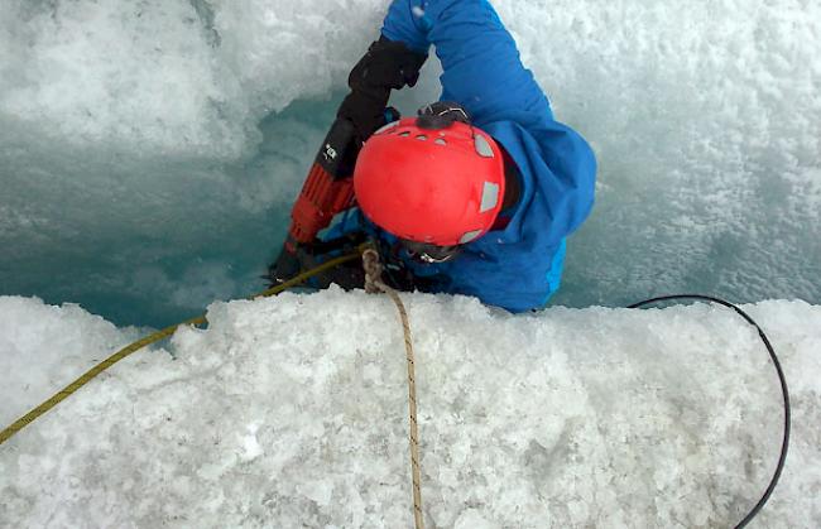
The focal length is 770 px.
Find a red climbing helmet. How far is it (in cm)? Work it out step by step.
Pixel: (431, 178)
Opposite edges: (354, 171), (504, 184)
Span in pixels = √((504 − 354)² + (184 − 171)²) = 151 px
Actual span ≈ 25.1 cm
Distance = focal length × actual span ÷ span in pixels = 770 × 25.1 ÷ 151 = 128.0 cm
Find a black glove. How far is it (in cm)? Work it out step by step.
Pixel: (378, 83)
Opposite edges: (354, 126), (403, 44)
Span in pixels = √((403 − 354)² + (126 − 44)²) = 96 px
Actual span ≈ 20.8 cm
Distance = focal length × actual span ÷ span in pixels = 770 × 20.8 ÷ 96 = 166.8 cm
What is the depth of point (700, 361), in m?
1.52
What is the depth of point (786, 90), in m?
2.09
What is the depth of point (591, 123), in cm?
207.3
